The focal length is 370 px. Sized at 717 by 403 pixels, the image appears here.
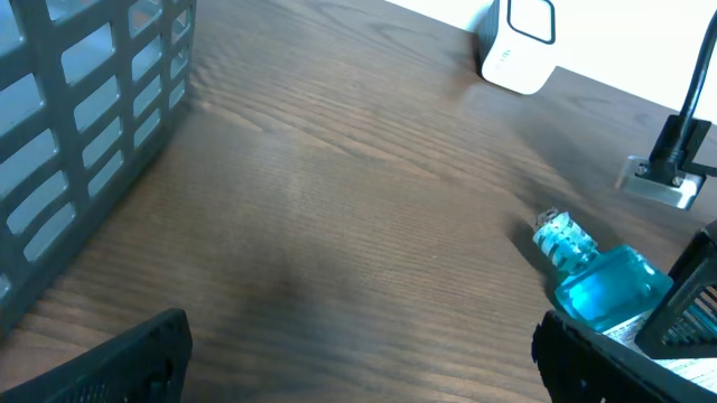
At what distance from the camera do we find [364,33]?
43.8 centimetres

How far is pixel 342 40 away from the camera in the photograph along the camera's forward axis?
1.339 feet

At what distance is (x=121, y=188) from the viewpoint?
0.209 metres

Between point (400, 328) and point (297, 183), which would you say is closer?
point (400, 328)

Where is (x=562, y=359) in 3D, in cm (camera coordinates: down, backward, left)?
(3.6, -8.3, -4.7)

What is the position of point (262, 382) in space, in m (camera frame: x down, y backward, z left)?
(0.091, -0.184, 0.050)

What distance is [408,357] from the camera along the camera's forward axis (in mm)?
217

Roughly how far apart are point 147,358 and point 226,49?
0.317m

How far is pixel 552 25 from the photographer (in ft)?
1.470

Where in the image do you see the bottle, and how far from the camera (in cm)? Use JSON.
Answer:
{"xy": [605, 284], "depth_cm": 25.1}

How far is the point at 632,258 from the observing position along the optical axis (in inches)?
9.43

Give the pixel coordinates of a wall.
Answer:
(78, 102)

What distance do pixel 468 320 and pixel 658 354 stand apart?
113 mm

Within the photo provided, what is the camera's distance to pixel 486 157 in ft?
1.202

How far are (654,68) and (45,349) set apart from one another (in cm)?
78.1

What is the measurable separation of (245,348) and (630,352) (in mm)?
172

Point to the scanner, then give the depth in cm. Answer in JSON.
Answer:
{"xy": [518, 46], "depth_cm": 42.5}

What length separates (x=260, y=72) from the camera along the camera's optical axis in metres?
0.330

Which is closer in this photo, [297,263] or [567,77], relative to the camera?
[297,263]

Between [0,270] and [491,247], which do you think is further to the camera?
[491,247]
